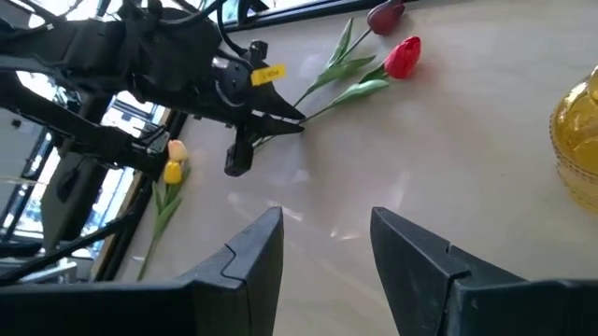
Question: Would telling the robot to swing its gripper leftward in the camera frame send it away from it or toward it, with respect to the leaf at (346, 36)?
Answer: Away from it

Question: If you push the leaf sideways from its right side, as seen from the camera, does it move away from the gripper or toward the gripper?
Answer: Toward the gripper

